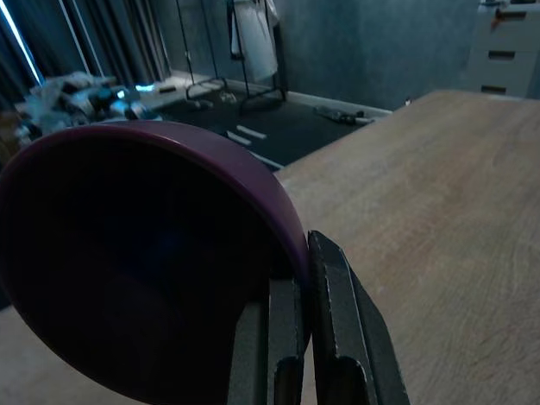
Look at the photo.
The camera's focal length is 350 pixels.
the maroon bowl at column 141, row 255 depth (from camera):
5.6 in.
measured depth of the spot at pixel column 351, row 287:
3.1 in.
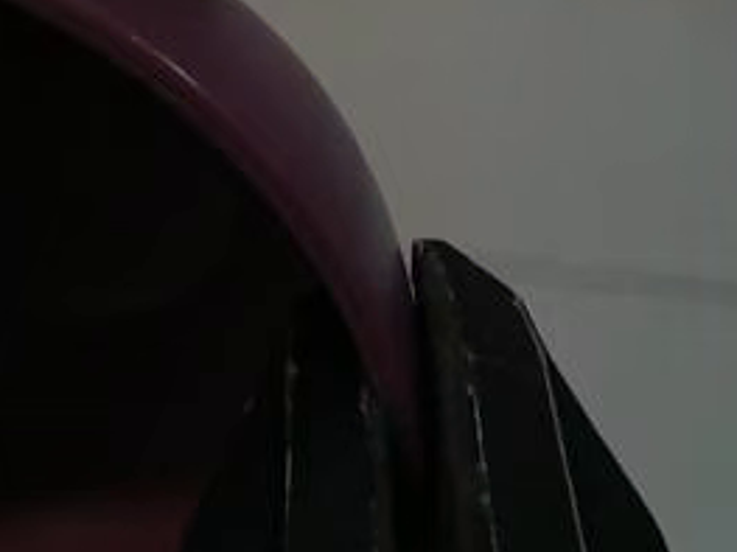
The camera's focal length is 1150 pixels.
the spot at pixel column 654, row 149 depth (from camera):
34.6 in.
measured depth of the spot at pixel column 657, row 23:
36.6 in.
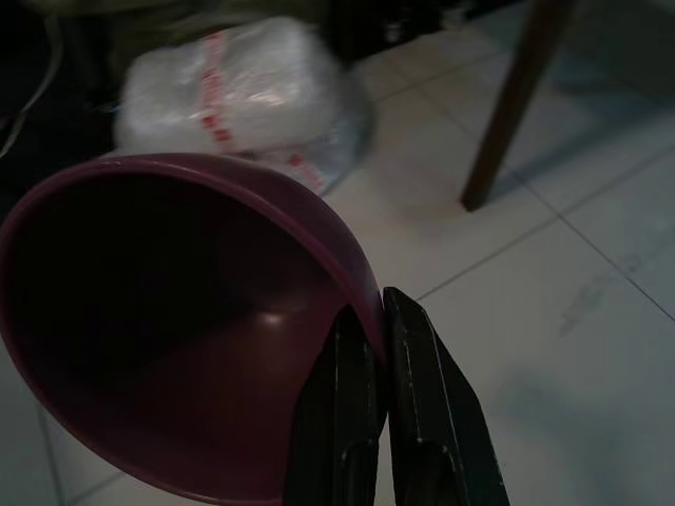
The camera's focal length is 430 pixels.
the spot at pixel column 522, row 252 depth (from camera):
34.7 in.
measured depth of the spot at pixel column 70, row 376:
4.2 in.
